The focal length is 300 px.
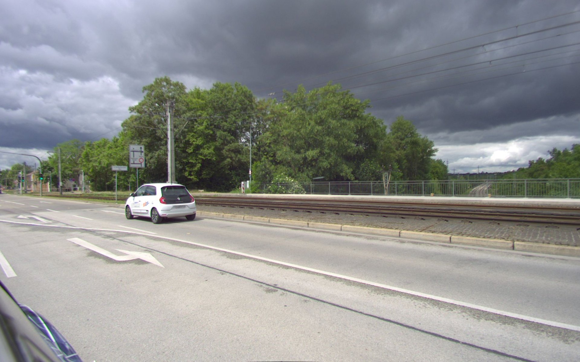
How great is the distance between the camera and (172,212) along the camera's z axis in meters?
10.5

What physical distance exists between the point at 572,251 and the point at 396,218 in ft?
17.6

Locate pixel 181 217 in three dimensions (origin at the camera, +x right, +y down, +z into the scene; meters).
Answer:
(-3.68, 1.29, 10.64)

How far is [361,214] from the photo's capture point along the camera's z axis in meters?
12.0

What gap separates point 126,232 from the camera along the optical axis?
32.3 ft

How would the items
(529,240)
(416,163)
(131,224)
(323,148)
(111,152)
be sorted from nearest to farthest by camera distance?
1. (529,240)
2. (131,224)
3. (323,148)
4. (111,152)
5. (416,163)

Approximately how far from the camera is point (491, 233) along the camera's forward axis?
7551mm

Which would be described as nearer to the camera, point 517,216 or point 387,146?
point 517,216

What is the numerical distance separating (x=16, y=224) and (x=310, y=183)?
24831 millimetres

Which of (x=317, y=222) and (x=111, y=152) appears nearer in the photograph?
(x=317, y=222)

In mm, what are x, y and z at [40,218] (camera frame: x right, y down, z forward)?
(-11595, 1790, 14289)

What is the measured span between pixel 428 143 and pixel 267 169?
2049 inches

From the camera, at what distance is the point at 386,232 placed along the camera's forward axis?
8236mm

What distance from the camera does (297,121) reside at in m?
33.2

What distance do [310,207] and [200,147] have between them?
31.0m

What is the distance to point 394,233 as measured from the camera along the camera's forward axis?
8.09m

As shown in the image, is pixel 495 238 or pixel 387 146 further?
pixel 387 146

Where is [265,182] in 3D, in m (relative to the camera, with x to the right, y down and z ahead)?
(-2.21, 0.26, 33.45)

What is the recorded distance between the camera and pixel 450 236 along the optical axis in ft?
23.9

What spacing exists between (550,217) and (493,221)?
2036mm

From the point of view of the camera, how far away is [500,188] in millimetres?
20376

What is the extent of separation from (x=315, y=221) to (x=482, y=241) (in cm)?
509

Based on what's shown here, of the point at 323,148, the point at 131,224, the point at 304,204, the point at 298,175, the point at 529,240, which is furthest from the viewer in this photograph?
the point at 298,175
